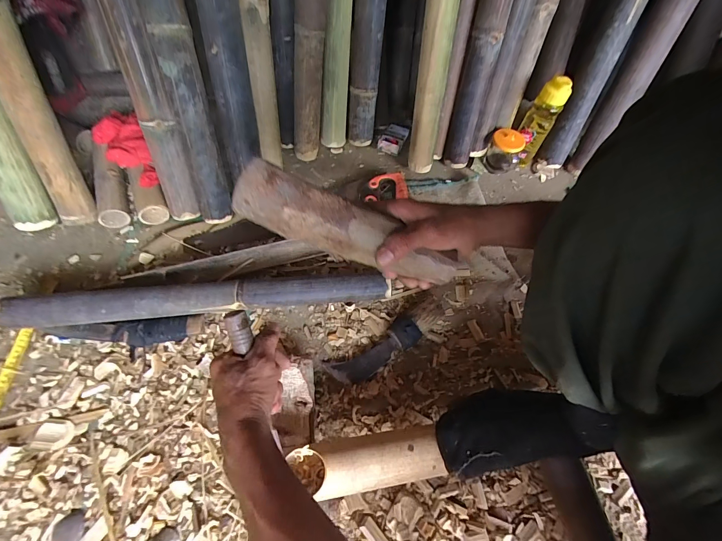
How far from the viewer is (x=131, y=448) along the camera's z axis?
0.488m

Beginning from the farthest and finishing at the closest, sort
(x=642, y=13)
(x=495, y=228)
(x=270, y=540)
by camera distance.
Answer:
(x=642, y=13), (x=495, y=228), (x=270, y=540)

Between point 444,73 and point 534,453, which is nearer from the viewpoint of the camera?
point 534,453

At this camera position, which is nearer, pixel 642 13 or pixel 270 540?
pixel 270 540

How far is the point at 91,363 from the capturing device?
21.65 inches

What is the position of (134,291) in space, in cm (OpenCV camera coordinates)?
(-38.5, 3.5, 55.6)

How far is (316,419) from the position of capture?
53.5 centimetres

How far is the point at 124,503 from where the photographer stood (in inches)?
17.88

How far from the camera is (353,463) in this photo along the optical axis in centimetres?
41.6

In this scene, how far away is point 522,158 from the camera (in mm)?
843

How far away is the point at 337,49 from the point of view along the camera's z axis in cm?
77.1

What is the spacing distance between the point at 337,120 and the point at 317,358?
560 millimetres

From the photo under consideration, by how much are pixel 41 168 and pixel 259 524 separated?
0.720 metres

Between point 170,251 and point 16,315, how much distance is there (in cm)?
24.3

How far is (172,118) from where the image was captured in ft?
1.905

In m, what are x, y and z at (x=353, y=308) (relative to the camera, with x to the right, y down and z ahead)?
(-0.015, 0.073, 0.631)

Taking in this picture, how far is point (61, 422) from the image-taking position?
1.642 ft

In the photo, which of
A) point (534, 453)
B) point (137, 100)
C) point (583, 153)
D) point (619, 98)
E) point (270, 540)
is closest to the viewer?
point (270, 540)

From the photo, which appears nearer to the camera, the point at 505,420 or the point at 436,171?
the point at 505,420

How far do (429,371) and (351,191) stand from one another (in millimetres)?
425

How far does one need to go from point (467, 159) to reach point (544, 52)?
35.2 cm

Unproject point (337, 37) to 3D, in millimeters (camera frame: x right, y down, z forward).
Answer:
(-50, -508, 712)

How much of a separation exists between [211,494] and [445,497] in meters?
0.341
